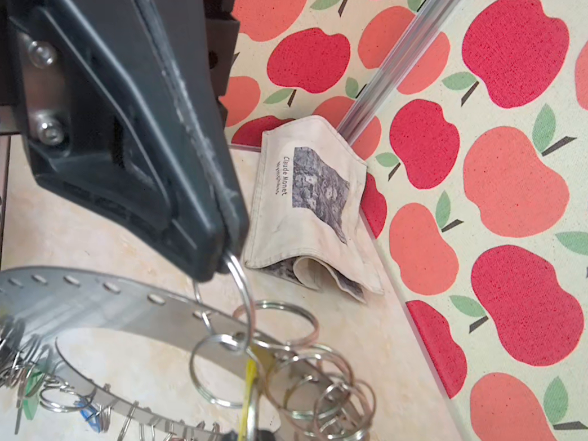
Does the yellow tag at x=249, y=382 lie beyond 6 cm of the camera? Not visible? Then just say "skip".
Answer: Yes.
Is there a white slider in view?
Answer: No.
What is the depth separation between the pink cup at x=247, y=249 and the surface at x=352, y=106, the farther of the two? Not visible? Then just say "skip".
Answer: skip
How far away from the viewer does the surface at x=459, y=378 sit?
Answer: I'd estimate 74.8 cm.
